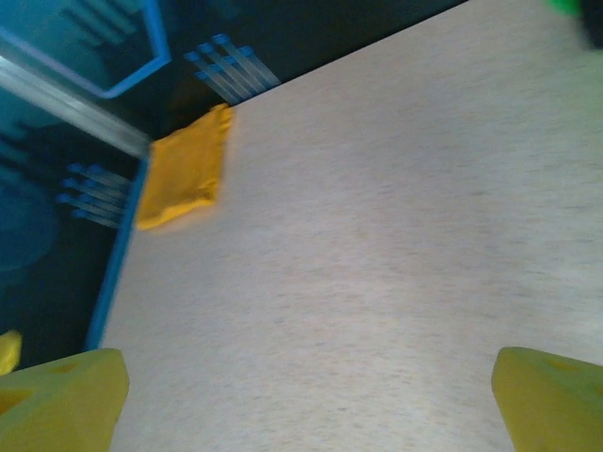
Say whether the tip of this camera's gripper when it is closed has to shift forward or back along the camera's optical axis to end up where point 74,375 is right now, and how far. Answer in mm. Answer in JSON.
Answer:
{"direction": "back", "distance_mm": 17}

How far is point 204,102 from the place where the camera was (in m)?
0.75

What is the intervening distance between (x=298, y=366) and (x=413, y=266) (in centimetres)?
18.1

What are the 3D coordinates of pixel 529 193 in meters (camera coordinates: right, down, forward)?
(0.220, -0.035, 0.355)

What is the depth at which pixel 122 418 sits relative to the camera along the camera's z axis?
0.60 metres

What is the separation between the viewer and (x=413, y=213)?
422mm

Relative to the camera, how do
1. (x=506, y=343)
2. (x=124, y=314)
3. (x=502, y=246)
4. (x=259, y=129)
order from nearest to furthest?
1. (x=506, y=343)
2. (x=502, y=246)
3. (x=259, y=129)
4. (x=124, y=314)

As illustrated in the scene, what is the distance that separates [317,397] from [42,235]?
660mm

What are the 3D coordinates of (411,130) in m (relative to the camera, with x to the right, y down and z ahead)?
(0.136, -0.125, 0.463)

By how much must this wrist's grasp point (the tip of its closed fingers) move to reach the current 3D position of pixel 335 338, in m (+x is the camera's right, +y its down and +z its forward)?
(0.036, 0.090, 0.331)

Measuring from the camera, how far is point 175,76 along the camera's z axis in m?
0.69

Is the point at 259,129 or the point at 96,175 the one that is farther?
the point at 96,175

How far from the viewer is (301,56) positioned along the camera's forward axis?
0.61 meters

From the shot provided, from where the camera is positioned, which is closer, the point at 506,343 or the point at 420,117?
the point at 506,343

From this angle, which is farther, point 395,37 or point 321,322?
point 395,37

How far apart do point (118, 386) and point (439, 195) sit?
1.257 ft

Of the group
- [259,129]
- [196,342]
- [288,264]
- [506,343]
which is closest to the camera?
[506,343]

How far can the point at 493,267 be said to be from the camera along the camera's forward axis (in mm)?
351

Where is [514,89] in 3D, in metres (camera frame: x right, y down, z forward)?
(0.232, -0.153, 0.400)

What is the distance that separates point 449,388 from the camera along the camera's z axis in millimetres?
337

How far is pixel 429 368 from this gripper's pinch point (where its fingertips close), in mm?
304

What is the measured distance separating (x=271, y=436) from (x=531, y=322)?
0.31m

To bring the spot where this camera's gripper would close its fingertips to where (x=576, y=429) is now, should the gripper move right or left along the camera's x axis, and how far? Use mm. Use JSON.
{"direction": "right", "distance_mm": 48}

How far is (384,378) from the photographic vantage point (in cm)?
37.5

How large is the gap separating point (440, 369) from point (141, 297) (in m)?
0.56

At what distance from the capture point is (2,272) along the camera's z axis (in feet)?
2.24

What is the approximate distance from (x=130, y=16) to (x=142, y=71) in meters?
0.12
